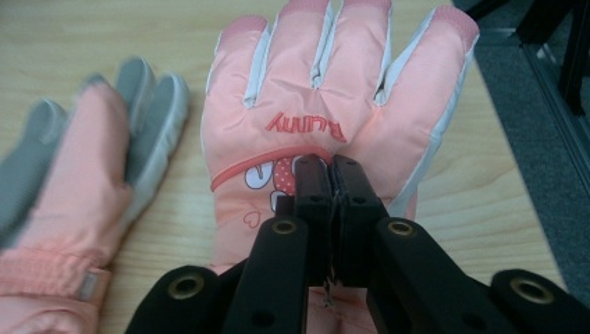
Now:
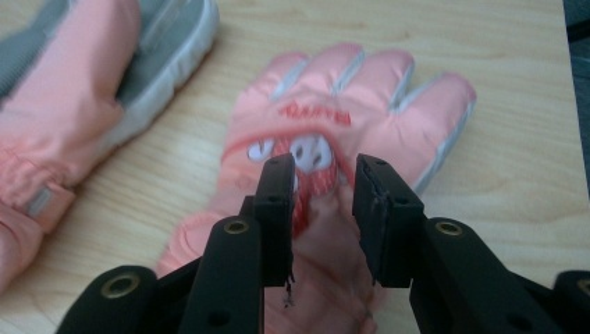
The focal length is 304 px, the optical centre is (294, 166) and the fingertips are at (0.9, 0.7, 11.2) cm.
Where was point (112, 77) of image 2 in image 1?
[119, 164]
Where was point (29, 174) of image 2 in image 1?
[74, 266]
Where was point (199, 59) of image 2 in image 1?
[181, 127]
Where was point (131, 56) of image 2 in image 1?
[128, 141]
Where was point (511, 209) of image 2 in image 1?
[461, 181]
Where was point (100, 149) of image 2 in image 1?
[123, 227]
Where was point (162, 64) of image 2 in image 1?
[153, 141]
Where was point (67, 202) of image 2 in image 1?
[106, 281]
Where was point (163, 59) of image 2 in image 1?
[153, 136]
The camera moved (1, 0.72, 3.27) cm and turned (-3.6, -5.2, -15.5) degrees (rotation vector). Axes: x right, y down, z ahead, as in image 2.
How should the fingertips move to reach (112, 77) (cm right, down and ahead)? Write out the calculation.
Match in image 1: (119, 164)
Lens distortion: small
With the camera's turn undone = (119, 164) rotated by (3.6, 5.2, 15.5) degrees = (162, 104)
Shift in x = 162 − 112 = 50 px
Pixels from centre = 162 − 294 = -132 px
Depth = (focal length × move right − pixels from centre × move ahead) ÷ shift = (304 × 1 − (-132) × 3.27) ÷ 50 = (304 − (-431.64)) ÷ 50 = 735.64 ÷ 50 = 14.7 cm
Right of the camera = (x − centre x) × depth ÷ focal length = (112 − 294) × 14.7 ÷ 304 = -8.8 cm
Down from the camera = (y − centre y) × depth ÷ focal length = (77 − 166) × 14.7 ÷ 304 = -4.3 cm
From the fingertips = (right, down, depth) − fingertips = (-8.8, -4.3, 14.7) − (0.9, 0.7, 11.2) = (-9.7, -5.0, 3.5) cm
Would closing now pinch that exact spot? no
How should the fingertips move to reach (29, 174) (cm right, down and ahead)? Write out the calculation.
Match in image 1: (74, 266)
Lens distortion: small
With the camera's turn undone = (74, 266) rotated by (3.6, 5.2, 15.5) degrees = (101, 186)
Shift in x = 101 − 29 = 72 px
Pixels from centre = 101 − 294 = -193 px
Depth = (focal length × move right − pixels from centre × move ahead) ÷ shift = (304 × 1 − (-193) × 3.27) ÷ 72 = (304 − (-631.11)) ÷ 72 = 935.11 ÷ 72 = 13.0 cm
Right of the camera ≈ -11.5 cm
Down from the camera ≈ 0.3 cm
From the fingertips = (right, down, depth) − fingertips = (-11.5, 0.3, 13.0) − (0.9, 0.7, 11.2) = (-12.4, -0.4, 1.8) cm
Would closing now pinch that exact spot? no
